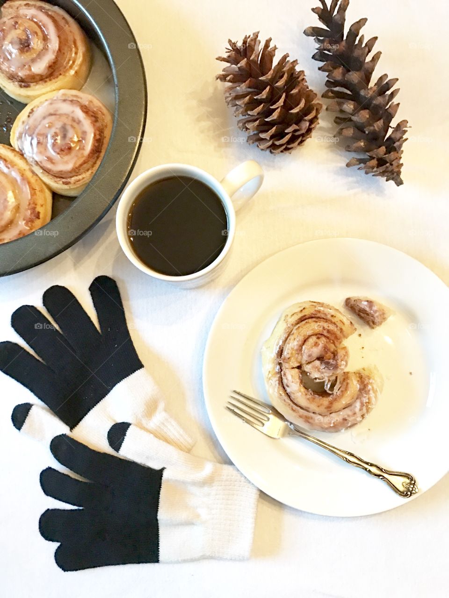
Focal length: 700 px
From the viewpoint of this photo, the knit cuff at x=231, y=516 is 589 mm away.
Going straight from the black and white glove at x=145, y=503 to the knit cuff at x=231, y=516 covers 74 mm.
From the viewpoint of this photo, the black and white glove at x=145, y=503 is 598 mm away.
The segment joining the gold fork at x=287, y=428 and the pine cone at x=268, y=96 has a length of 274 mm.
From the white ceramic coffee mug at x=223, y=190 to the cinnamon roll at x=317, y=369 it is 162 mm.
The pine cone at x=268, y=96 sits 574 mm from the camera.
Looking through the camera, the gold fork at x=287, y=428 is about 587 mm away.
